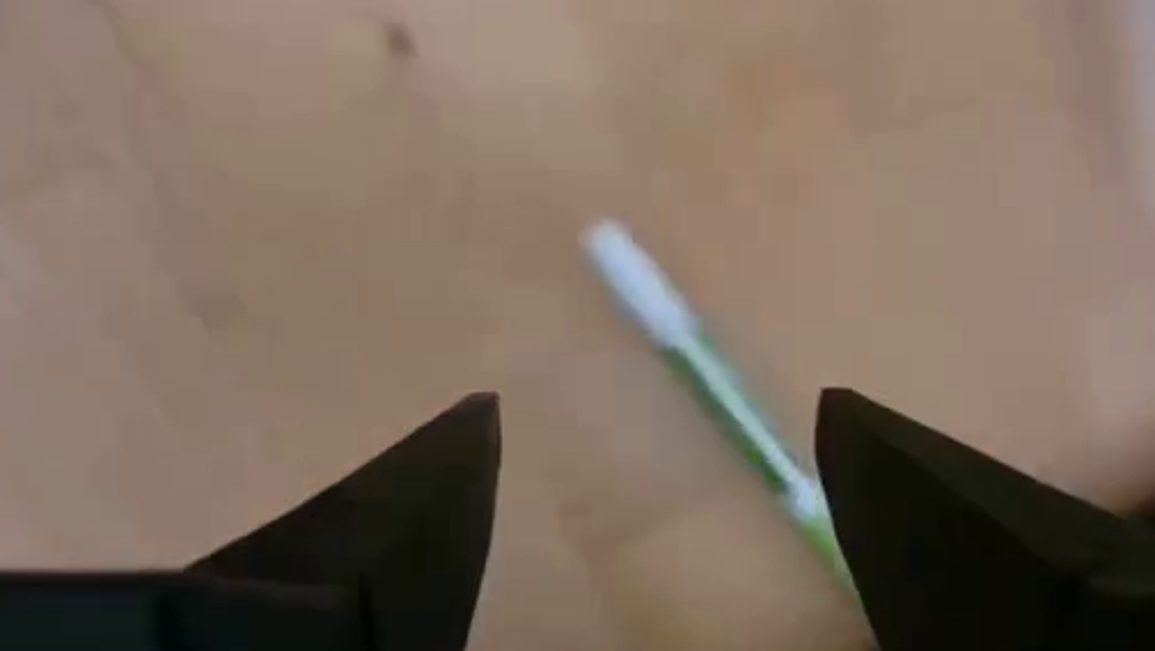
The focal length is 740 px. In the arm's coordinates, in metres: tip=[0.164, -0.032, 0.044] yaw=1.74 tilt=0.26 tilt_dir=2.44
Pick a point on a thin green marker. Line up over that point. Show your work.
Thin green marker: pixel (647, 292)
Where the gripper would land: (582, 330)
Error right in the picture ~ 0.014 m
Error up in the picture ~ 0.008 m
Picture right, in the arm's axes = (cos(yaw), sin(yaw)) = (cos(1.74), sin(1.74)) = (-0.168, 0.986)
Picture up, in the arm's axes = (-sin(yaw), cos(yaw)) = (-0.986, -0.168)
Move = error right * picture right + error up * picture up = 0.014 * (-0.168, 0.986) + 0.008 * (-0.986, -0.168) = (-0.010, 0.012) m
New position = tip + move = (0.164, -0.032) + (-0.010, 0.012) = (0.154, -0.020) m
Length of the move = sqrt((-0.010)**2 + 0.012**2) = 0.016 m
Lined up to begin with (within 0.02 m)? 0.016 < 0.02, so yes
